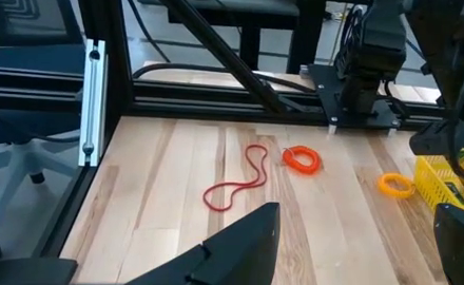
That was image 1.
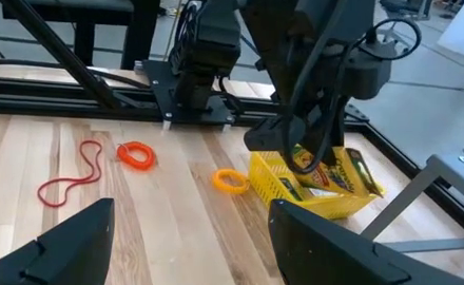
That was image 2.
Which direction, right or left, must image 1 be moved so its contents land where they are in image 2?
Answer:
left
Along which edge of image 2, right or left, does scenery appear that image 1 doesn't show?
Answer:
right
